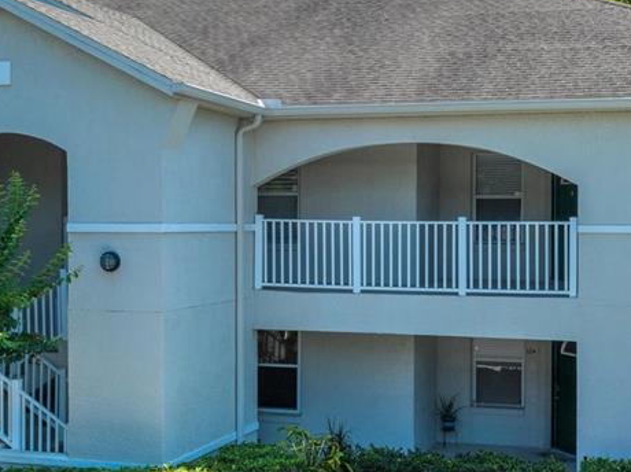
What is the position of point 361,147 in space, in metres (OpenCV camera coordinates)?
(0.67, -1.24, 12.15)

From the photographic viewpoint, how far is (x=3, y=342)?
9441 mm

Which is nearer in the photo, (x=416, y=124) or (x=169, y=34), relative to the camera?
(x=416, y=124)

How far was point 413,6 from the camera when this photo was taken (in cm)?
1476

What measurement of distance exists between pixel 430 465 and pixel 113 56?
632cm

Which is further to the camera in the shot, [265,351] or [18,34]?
[265,351]

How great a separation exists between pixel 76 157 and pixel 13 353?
2.72 metres

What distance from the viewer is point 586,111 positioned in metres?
10.9

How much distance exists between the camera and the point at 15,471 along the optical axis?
1069 cm

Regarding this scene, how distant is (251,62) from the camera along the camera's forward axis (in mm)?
13718

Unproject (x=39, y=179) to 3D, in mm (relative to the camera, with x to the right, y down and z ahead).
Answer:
(-4352, -906, 14401)

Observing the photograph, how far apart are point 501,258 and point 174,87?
17.2ft

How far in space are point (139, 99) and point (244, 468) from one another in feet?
15.3

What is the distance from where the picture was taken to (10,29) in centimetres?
1154

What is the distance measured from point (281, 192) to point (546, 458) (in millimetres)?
5664

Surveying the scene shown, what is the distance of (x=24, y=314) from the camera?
12.4 metres

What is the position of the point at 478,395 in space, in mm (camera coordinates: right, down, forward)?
(2628, 2576, 13665)

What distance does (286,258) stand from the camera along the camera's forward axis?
12.7 m

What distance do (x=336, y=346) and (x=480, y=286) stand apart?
8.16 ft

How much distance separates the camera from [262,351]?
13.6 metres

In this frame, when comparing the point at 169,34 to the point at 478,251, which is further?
the point at 169,34
